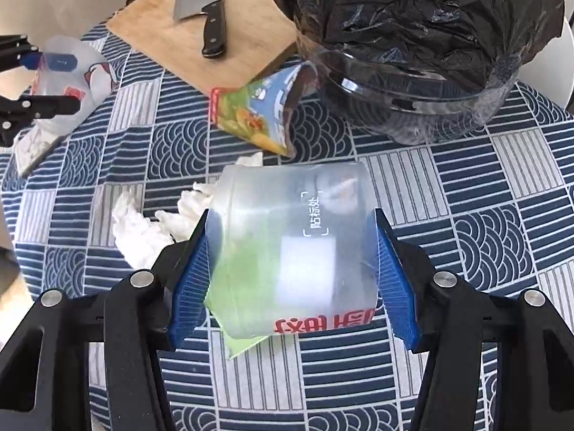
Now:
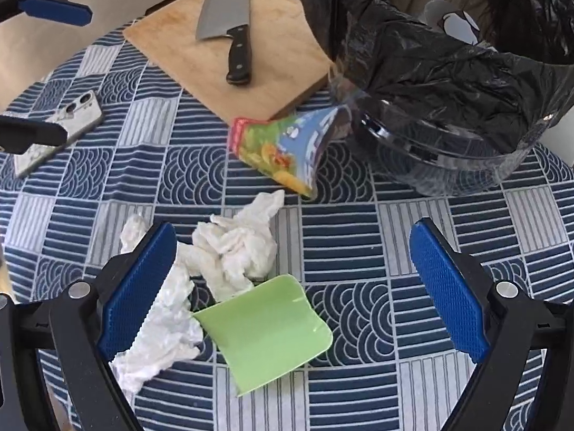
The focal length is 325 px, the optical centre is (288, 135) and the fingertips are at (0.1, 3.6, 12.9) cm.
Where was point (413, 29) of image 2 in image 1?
out of view
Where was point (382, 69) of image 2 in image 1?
[330, 20]
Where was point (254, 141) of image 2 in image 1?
[228, 108]
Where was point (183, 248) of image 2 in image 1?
[170, 217]
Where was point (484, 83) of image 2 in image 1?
[431, 20]
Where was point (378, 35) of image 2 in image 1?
out of view
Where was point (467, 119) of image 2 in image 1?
[421, 58]
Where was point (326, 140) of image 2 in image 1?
[293, 98]
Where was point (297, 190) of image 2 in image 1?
[275, 151]
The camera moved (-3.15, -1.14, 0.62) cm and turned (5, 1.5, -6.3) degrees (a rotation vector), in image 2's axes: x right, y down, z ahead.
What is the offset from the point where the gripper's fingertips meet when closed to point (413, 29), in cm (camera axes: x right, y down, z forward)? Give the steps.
Match in image 1: out of view, so can't triangulate
Depth: about 16.4 cm
Right of the camera: about 6.9 cm
Down from the camera: about -5.9 cm
Offset = (right, down, depth) - fingertips = (6.9, -5.9, 16.4) - (0.1, 3.6, 12.9) = (6.8, -9.5, 3.5) cm
Is that point where the fingertips would close? no
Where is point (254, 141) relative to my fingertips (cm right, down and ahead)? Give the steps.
Match in image 1: (228, 108)
Lens distortion: small
Without the rotation = (228, 108) rotated by (-5, -1.5, 6.3) degrees = (221, 129)
Shift in x = 221 - 254 = -33 px
Pixels from centre = 221 - 288 = -67 px
Depth = (focal length * move right - pixels from centre * move ahead) / shift = (325 * (-3.15) - (-67) * 0.62) / (-33) = (-1023.75 - (-41.54)) / (-33) = -982.21 / (-33) = 29.8 cm
Right of the camera = (x - centre x) * depth / focal length = (254 - 288) * 29.8 / 325 = -3.1 cm
Down from the camera = (y - centre y) * depth / focal length = (141 - 135) * 29.8 / 325 = 0.6 cm
Offset = (right, down, depth) - fingertips = (-3.1, 0.6, 29.8) - (0.1, 3.6, 12.9) = (-3.2, -3.0, 16.9) cm
Is that point where the fingertips would close? no
